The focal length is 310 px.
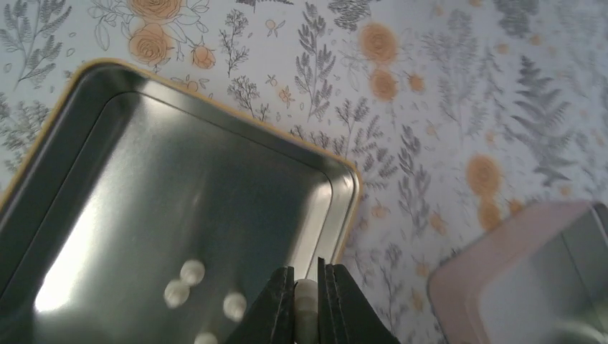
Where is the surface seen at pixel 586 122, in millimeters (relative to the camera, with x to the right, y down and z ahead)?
(347, -65, 376)

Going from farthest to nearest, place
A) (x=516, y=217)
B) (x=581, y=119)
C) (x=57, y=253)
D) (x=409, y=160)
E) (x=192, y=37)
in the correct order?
(x=581, y=119)
(x=516, y=217)
(x=409, y=160)
(x=192, y=37)
(x=57, y=253)

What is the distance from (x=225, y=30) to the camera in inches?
9.76

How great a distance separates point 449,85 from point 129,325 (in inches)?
13.59

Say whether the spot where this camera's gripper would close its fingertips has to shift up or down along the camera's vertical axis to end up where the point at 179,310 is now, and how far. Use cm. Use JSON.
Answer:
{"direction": "down", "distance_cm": 6.1}

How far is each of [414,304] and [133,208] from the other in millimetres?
244

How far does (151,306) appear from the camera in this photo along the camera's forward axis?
0.208m

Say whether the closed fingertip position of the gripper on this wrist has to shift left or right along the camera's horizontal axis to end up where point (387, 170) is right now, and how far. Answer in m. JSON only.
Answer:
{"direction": "right", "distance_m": 0.073}

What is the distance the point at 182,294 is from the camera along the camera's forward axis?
21.3 centimetres

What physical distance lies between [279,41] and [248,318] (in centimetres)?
24.5

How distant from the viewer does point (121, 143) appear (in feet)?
0.698

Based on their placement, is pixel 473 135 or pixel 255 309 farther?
pixel 473 135

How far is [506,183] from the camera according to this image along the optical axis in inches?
12.76

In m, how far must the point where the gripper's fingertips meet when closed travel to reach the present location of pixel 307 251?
0.152

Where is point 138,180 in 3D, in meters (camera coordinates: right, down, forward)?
(-0.116, 0.004, 0.214)

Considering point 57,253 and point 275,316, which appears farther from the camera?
point 57,253

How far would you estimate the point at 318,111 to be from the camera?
266 millimetres

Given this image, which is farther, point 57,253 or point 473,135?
point 473,135

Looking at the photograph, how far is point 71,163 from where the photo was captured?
0.651 ft

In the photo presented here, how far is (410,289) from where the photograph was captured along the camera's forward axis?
274 millimetres

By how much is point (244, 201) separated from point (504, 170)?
0.901ft

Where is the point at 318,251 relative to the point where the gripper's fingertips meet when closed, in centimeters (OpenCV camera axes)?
(0.9, 2.8, 15.0)

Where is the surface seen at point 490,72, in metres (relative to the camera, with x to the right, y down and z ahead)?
(0.203, -0.112, 0.335)

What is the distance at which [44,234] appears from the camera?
7.62 inches

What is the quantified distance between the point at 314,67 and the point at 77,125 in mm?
180

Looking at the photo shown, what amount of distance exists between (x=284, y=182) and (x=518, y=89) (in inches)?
11.67

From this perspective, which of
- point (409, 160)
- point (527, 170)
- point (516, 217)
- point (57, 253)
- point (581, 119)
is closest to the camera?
point (57, 253)
